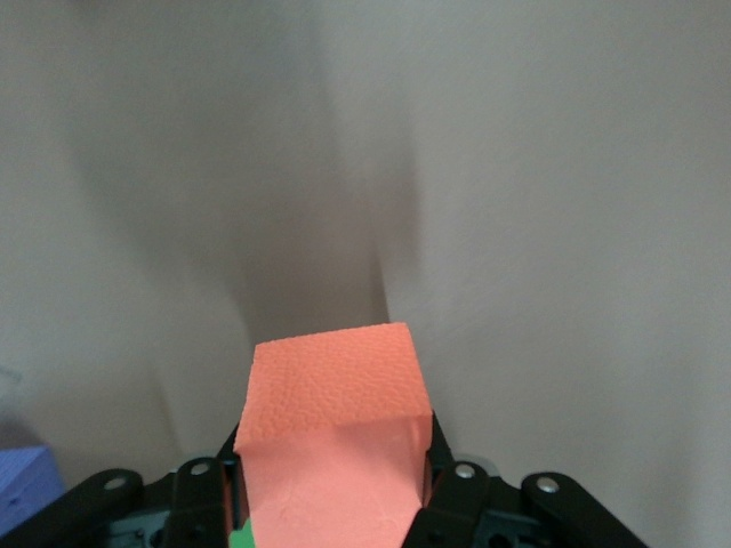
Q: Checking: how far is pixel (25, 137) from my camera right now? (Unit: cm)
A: 18.7
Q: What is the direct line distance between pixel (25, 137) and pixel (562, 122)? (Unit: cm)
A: 22.9
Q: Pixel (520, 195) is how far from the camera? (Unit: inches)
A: 7.7
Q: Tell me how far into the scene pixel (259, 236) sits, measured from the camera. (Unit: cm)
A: 20.1
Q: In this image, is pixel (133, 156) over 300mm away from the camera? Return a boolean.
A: False
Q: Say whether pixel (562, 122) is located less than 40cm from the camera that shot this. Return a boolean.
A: True
